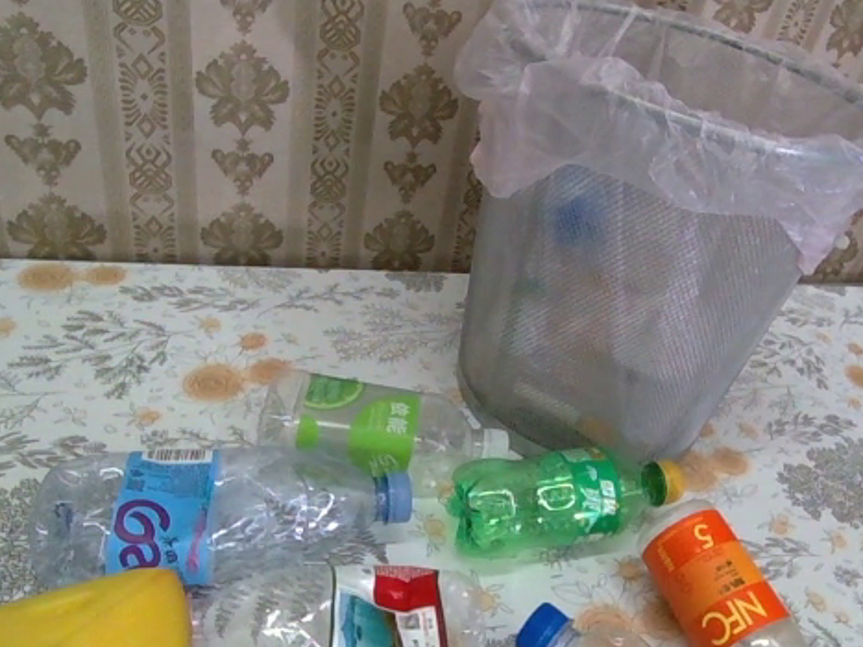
<question>Would a left-to-right scan of this photo reach the blue-capped bottle located at (218, 516) before the green bottle located at (551, 500)?</question>
<answer>Yes.</answer>
<question>Measured horizontally, which is nearer the right border of the photo: the blue-capped bottle located at (218, 516) or the green bottle located at (551, 500)?</question>
<answer>The green bottle.</answer>
